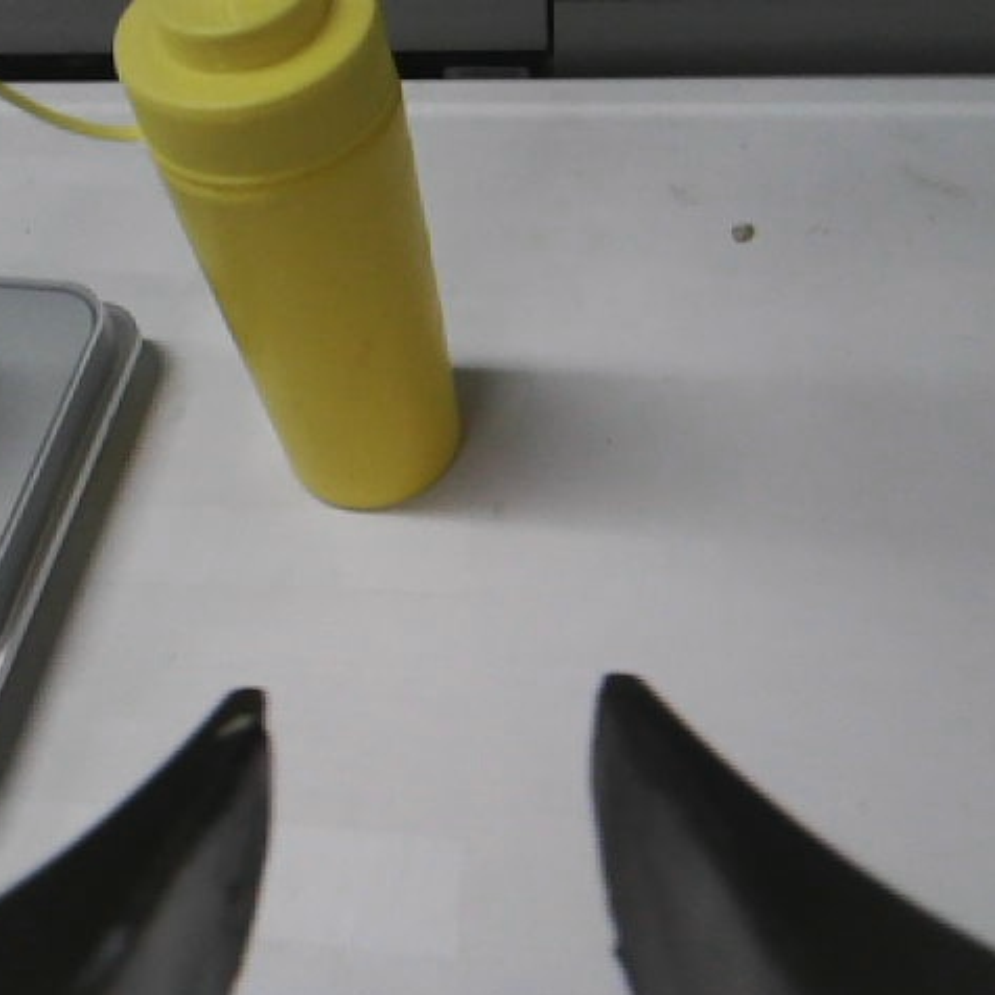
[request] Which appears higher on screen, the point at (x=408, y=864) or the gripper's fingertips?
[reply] The gripper's fingertips
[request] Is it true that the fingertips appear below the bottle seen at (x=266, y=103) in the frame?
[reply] Yes
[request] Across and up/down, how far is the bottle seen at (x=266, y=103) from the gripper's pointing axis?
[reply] Left 4 centimetres; up 7 centimetres
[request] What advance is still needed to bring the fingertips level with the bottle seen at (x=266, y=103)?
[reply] 13 centimetres
